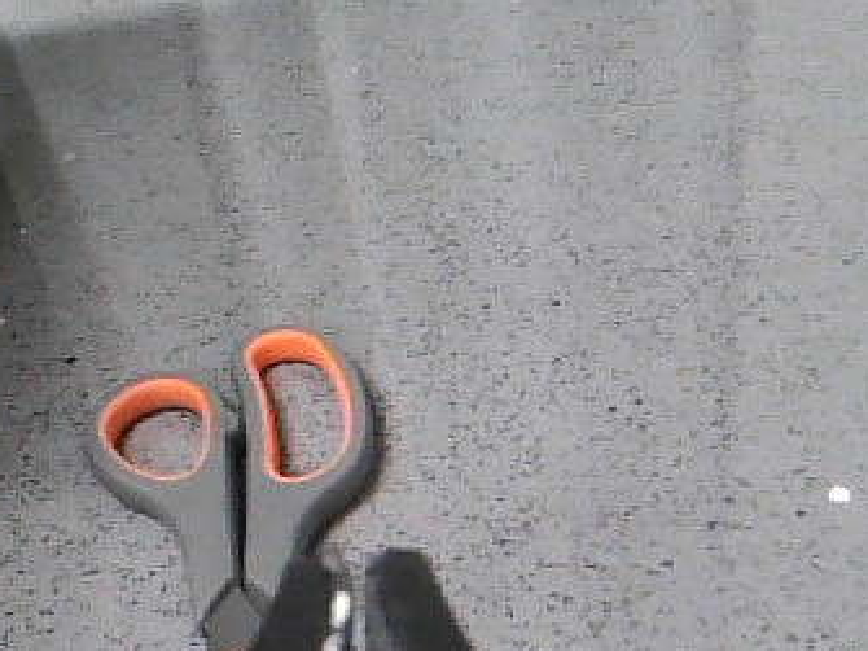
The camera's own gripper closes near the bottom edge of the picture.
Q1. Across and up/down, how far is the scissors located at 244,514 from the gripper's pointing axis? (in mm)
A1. 26 mm to the left, 93 mm down

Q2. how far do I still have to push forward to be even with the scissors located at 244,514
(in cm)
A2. 18.3 cm

